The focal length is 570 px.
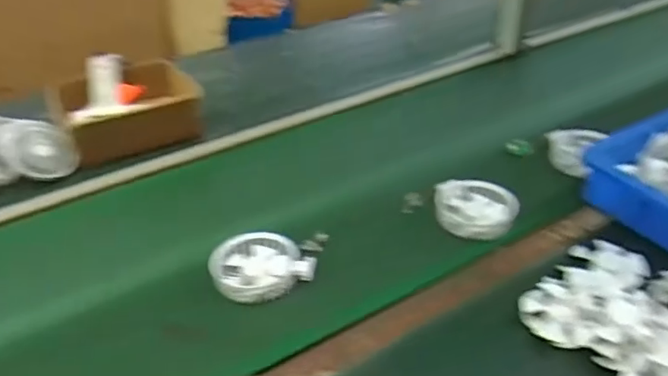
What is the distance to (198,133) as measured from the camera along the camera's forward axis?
0.912 m

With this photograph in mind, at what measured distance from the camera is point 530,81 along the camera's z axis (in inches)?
46.36

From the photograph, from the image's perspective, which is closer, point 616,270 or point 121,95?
point 616,270

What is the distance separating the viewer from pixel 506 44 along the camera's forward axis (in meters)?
1.140

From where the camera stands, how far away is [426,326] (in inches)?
22.39

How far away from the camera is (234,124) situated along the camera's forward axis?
3.338 ft

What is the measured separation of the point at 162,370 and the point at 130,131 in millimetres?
425

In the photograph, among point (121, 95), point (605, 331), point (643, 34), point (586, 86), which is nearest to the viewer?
point (605, 331)

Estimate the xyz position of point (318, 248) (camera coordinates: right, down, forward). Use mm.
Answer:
(-19, 72, 674)

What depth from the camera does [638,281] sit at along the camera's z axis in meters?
0.593

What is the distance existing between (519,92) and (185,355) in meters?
0.880

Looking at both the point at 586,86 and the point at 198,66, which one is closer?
the point at 586,86

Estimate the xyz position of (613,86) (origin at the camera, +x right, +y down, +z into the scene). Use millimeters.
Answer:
(513, -187, 1038)

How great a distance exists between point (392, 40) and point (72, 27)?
6.395 feet

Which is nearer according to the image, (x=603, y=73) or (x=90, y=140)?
(x=90, y=140)

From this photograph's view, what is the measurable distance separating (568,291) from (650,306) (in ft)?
0.243

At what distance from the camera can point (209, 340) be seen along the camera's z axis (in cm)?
58.8

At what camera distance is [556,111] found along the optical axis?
107.5 centimetres

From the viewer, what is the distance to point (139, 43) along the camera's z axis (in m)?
2.728

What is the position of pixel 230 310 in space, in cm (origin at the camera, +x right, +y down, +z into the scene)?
(-11.2, 13.2, 61.0)

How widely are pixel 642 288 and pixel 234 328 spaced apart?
0.428m

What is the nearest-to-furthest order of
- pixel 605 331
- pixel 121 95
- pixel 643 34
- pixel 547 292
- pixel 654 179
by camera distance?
pixel 605 331, pixel 547 292, pixel 654 179, pixel 121 95, pixel 643 34

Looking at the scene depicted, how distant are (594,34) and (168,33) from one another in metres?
2.081
